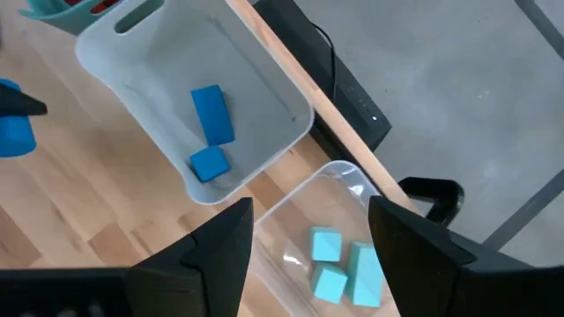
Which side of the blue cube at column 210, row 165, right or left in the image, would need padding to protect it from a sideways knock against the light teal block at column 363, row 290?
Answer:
right
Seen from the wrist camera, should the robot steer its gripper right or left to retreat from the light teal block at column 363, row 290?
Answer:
left
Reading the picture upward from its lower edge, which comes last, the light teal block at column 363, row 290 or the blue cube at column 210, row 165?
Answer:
the blue cube
